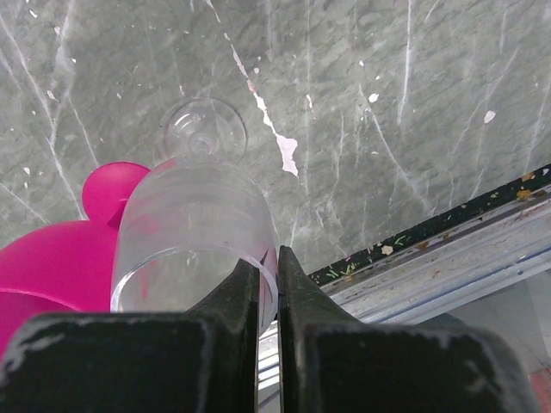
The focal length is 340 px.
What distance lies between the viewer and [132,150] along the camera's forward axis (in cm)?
27.1

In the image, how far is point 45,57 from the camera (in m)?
0.237

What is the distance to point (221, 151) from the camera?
0.915 feet

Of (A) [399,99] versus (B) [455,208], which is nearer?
(A) [399,99]

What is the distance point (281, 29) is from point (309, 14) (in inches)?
0.90

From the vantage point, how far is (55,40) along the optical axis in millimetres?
233

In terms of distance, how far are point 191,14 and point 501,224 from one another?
0.345 m

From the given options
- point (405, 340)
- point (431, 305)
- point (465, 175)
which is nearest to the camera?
point (405, 340)

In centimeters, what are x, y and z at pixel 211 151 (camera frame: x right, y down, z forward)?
(-5.2, -4.7, 27.8)

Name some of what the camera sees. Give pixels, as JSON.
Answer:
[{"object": "clear wine glass", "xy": [194, 215]}, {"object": "pink wine glass", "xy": [60, 258]}]

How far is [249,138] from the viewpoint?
0.276 metres

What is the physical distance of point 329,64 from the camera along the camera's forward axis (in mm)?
257

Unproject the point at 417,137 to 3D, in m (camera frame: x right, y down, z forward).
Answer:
(0.123, -0.062, 0.290)

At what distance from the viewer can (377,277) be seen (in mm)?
352

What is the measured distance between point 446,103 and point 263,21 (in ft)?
0.536

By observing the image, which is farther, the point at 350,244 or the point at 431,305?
the point at 431,305

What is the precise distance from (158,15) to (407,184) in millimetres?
244

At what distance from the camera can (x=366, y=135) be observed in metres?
0.285
